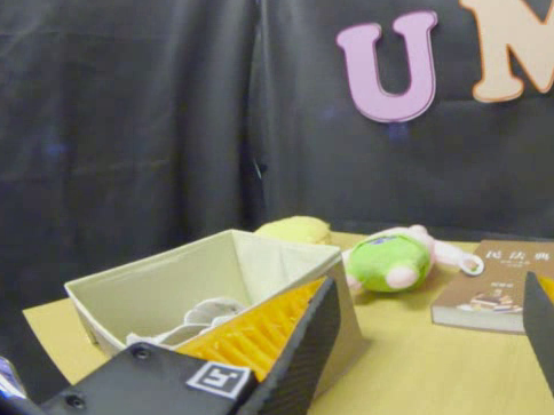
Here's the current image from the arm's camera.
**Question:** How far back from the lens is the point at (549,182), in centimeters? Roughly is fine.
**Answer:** around 69 centimeters

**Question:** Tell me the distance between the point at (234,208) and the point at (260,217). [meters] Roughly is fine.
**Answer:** around 0.13 meters

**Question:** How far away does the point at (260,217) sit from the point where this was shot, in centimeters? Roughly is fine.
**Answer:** around 133 centimeters

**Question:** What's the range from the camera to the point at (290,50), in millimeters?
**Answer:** around 1101 millimeters

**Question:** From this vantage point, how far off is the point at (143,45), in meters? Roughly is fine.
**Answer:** around 0.95 meters

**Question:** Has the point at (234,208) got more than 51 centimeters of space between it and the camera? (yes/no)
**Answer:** yes

